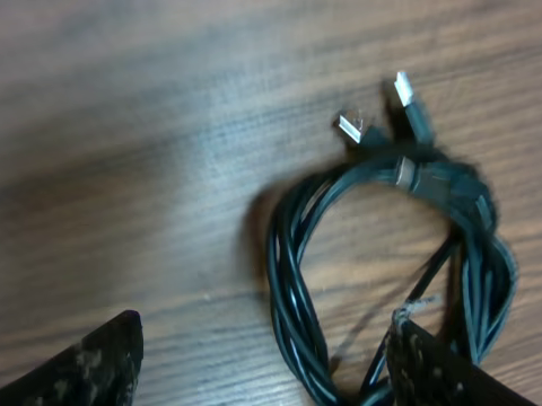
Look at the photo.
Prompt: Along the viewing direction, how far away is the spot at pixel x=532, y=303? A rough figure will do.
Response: roughly 0.22 m

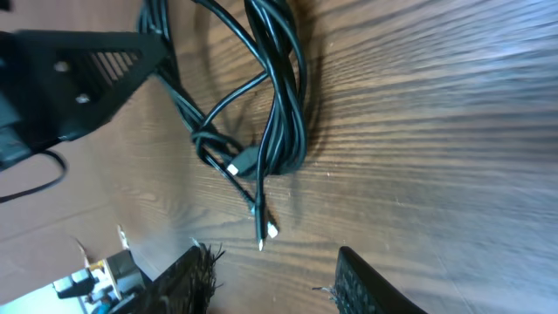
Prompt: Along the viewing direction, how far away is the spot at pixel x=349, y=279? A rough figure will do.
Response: roughly 0.08 m

